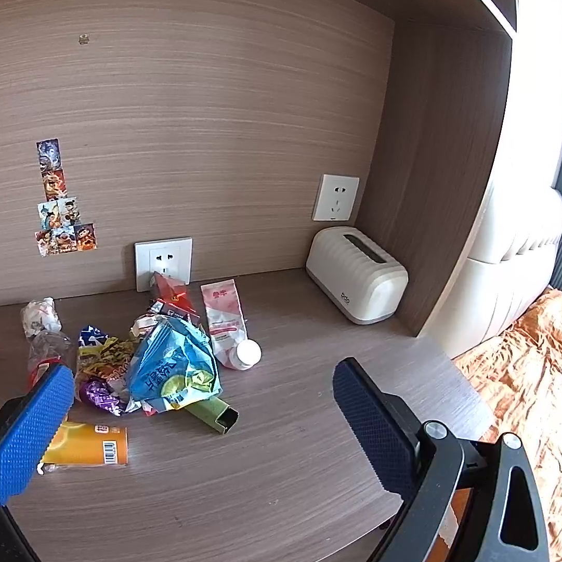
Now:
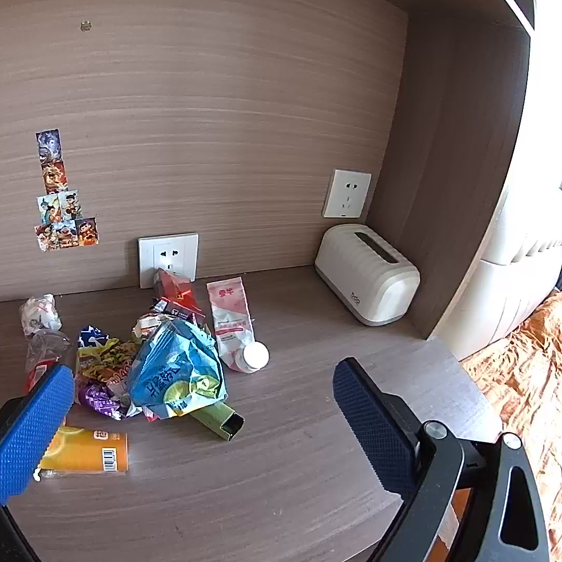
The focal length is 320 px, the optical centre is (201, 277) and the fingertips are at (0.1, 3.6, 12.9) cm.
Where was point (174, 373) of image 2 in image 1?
[171, 367]
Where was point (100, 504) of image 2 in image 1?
[102, 496]
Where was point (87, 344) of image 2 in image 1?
[87, 343]
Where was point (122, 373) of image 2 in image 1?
[121, 369]
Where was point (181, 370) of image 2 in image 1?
[177, 365]
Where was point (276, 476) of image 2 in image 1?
[272, 468]
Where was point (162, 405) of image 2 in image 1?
[160, 399]
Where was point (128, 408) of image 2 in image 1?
[127, 404]
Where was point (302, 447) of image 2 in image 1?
[296, 440]
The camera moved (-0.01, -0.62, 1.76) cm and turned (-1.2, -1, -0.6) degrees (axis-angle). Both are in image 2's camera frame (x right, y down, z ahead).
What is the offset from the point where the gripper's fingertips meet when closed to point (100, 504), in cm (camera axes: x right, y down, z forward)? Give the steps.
Same point in image 1: (102, 496)
Lens distortion: too large to triangulate
Depth by eye ~ 22.6 cm
Right of the camera ~ -9.2 cm
Down from the camera ~ 20.6 cm
Offset = (right, down, depth) - fingertips = (-9.2, 20.6, 22.6) - (0.1, 3.6, 12.9) = (-9.3, 17.0, 9.7) cm
Would closing now pinch that exact spot? no
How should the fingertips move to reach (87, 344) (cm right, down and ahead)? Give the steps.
Same point in image 1: (87, 343)
Lens distortion: small
Without the rotation = (87, 343) rotated by (1.2, 1, 0.6) degrees = (93, 335)
Disparity in y = 335 - 344 = -9 px, too small to triangulate
Depth by eye ~ 30.8 cm
Right of the camera ~ -11.7 cm
Down from the camera ~ 6.9 cm
Offset = (right, down, depth) - fingertips = (-11.7, 6.9, 30.8) - (0.1, 3.6, 12.9) = (-11.8, 3.3, 17.9) cm
Would closing now pinch that exact spot? no
